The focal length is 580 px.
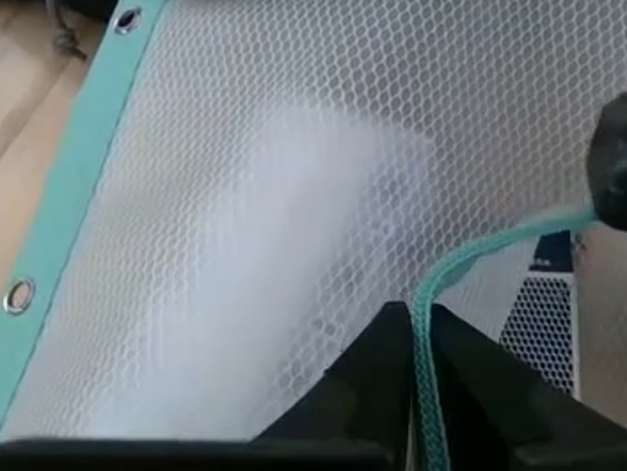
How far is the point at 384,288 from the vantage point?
14.4cm

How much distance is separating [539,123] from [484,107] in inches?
0.59

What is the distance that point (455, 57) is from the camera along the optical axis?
156mm

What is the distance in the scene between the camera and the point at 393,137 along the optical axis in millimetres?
154

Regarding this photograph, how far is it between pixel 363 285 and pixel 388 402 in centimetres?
7.8

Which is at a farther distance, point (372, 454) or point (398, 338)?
point (398, 338)

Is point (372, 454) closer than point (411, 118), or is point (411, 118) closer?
point (372, 454)

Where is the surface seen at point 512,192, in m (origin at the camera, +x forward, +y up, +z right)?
(0.147, 0.011, 0.052)

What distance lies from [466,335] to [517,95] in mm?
89

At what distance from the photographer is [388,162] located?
0.500 feet

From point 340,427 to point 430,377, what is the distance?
0.085ft

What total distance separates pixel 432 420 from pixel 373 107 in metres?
0.098

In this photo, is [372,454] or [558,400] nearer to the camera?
[372,454]

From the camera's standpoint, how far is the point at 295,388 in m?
0.140

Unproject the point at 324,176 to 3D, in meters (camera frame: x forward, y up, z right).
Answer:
(0.154, 0.016, 0.003)

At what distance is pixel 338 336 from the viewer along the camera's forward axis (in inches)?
5.60

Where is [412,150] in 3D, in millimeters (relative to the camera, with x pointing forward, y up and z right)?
(153, 23, 27)

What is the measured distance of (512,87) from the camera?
0.152 metres

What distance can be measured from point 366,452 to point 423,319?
63 mm

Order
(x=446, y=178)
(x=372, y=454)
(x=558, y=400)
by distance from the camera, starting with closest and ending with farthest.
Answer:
(x=372, y=454) → (x=558, y=400) → (x=446, y=178)

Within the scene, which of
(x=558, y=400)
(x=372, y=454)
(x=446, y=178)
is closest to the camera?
(x=372, y=454)

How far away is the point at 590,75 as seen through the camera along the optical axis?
0.483 ft

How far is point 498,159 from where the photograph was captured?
0.149 m
